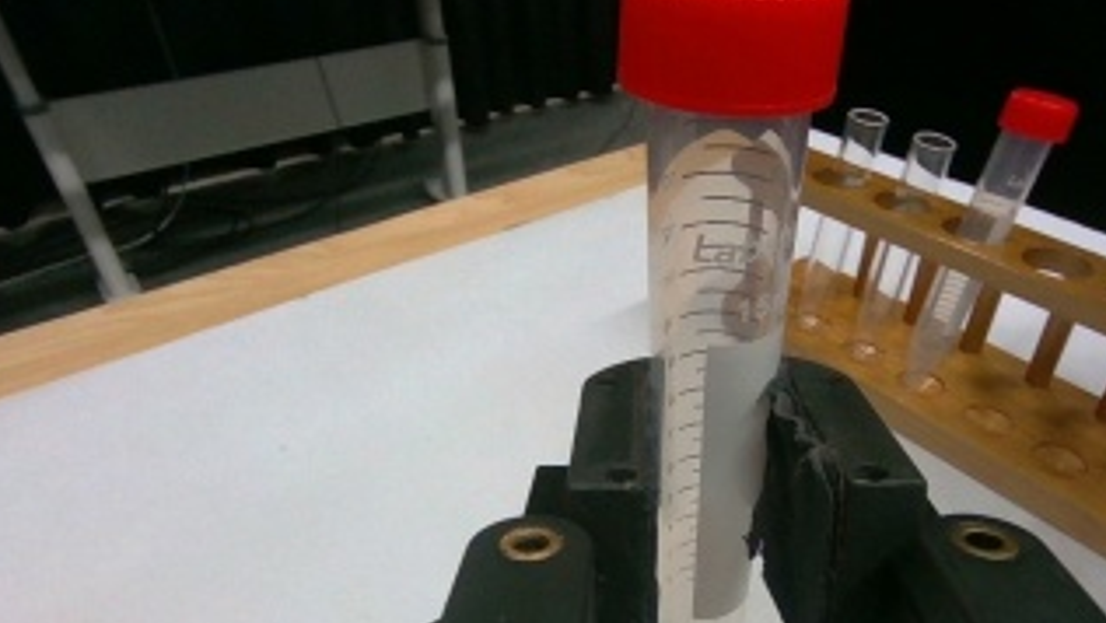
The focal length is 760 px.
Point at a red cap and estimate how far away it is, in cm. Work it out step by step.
Location: (729, 40)
Opposite edges: (621, 47), (841, 47)
Apparent size = 841 - 621 = 220 px
Real size ≈ 1.8 cm
Distance from the camera = focal length * real size / apparent size = 760 * 1.8 / 220 = 6.2 cm
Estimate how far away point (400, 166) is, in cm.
208.7
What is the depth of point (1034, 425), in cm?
29.7
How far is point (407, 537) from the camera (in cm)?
26.8
